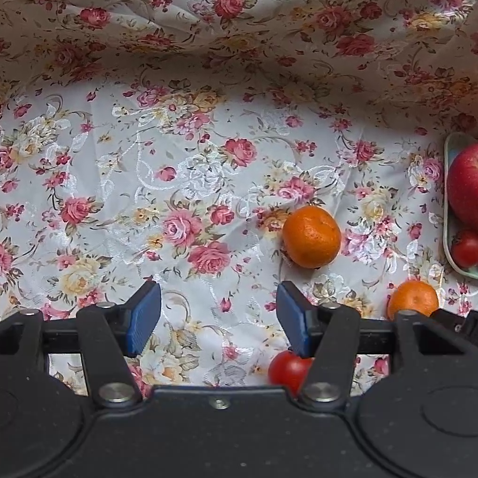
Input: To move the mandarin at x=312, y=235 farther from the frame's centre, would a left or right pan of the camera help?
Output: left
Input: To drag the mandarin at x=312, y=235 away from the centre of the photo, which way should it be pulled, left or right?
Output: right
